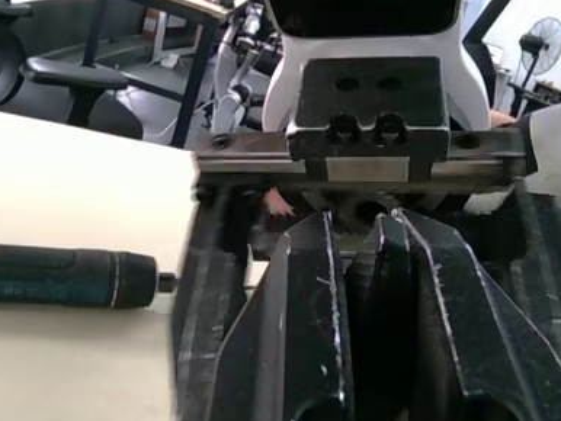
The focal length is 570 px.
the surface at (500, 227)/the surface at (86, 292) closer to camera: the surface at (500, 227)
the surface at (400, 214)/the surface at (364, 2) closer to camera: the surface at (400, 214)
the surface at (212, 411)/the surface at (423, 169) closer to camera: the surface at (212, 411)
